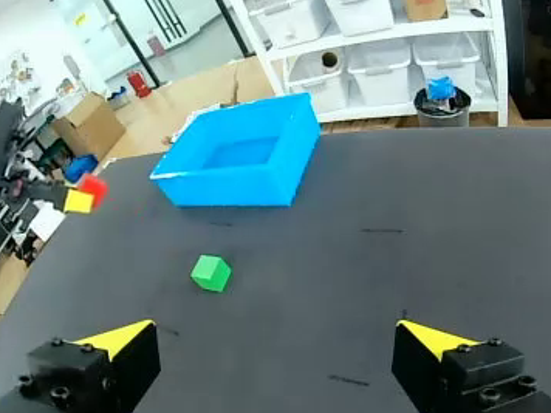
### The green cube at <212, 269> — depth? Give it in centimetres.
35.6 centimetres.

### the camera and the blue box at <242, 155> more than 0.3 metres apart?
yes

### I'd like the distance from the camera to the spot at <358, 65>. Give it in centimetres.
That's 144.7 centimetres.

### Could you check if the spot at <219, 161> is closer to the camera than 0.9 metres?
yes

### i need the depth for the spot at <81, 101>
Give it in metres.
Approximately 3.159 metres.

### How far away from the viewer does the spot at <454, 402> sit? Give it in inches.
2.4 inches or so.

